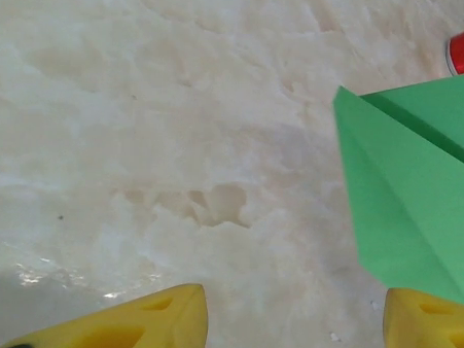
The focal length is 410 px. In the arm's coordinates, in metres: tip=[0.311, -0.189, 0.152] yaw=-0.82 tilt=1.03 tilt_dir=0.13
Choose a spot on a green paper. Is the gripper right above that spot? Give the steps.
Green paper: at (433, 152)
Where the gripper would land: (92, 296)
Offset right in the picture ≈ 0.112 m
Offset up in the picture ≈ 0.068 m
Picture right, in the arm's axes = (cos(yaw), sin(yaw)) = (cos(-0.82), sin(-0.82)) = (0.682, -0.731)
Picture up, in the arm's axes = (-sin(yaw), cos(yaw)) = (0.731, 0.682)
Move = offset right · picture right + offset up · picture up = 0.112 · (0.682, -0.731) + 0.068 · (0.731, 0.682) = (0.126, -0.035) m
New position = tip + move = (0.311, -0.189) + (0.126, -0.035) = (0.437, -0.224) m
Length of the move = √(0.126² + (-0.035)²) = 0.131 m
Lined up (within 0.02 m)? 0.131 ≥ 0.02, so no
